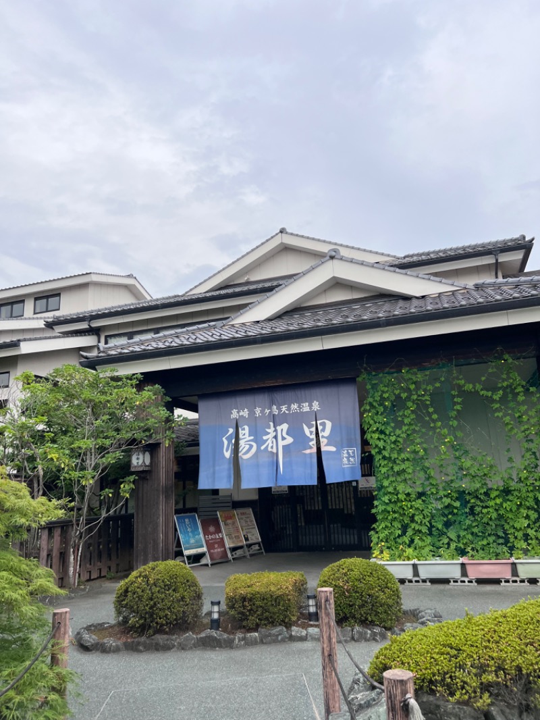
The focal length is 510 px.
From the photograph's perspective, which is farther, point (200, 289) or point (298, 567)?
point (200, 289)

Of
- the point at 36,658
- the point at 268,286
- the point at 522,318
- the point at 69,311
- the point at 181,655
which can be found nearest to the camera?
the point at 36,658

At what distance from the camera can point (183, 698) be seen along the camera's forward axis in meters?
4.39

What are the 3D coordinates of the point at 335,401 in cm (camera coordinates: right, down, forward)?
(120, 76, 930)

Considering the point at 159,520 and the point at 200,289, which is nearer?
the point at 159,520

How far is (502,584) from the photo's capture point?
788 centimetres

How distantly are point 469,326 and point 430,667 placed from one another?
578 centimetres

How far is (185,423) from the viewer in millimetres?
10266

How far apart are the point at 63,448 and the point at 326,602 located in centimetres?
649

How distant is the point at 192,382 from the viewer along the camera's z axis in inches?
400

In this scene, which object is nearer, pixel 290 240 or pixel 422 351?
pixel 422 351

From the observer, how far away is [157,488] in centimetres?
950

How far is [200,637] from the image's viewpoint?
5691 millimetres

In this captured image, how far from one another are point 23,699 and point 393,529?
21.9ft

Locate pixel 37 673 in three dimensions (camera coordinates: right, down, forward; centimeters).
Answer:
(-153, 206, 333)

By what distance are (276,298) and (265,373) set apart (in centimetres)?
191

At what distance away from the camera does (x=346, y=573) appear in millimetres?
5883

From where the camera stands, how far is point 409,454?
8.80m

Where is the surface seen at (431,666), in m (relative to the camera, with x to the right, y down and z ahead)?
(1.07, 2.03, 3.34)

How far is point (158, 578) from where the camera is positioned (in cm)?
599

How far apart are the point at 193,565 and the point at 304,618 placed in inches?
211

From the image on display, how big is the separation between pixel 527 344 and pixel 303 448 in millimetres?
4203

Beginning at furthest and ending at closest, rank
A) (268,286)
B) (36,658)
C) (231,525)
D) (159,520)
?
(268,286) > (231,525) > (159,520) > (36,658)
